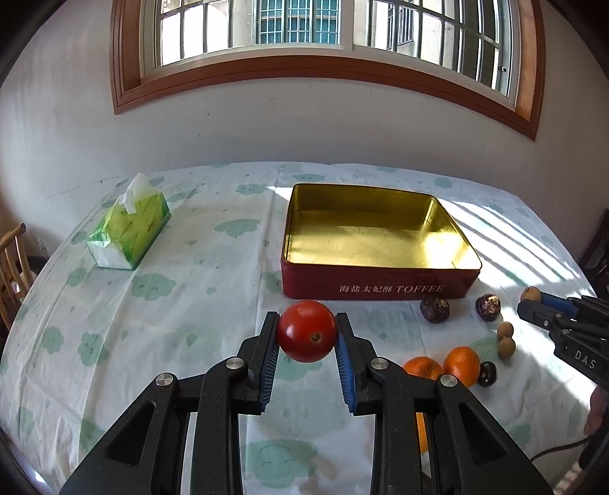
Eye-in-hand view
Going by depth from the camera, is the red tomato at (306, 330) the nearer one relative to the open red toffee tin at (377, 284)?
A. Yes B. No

A

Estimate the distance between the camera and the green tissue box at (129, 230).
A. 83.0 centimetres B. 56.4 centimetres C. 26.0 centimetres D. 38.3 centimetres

C

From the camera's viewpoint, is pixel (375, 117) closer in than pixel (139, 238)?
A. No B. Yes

A

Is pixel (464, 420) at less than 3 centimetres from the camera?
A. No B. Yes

A

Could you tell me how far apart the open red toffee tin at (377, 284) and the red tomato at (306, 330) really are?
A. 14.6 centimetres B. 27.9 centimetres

A

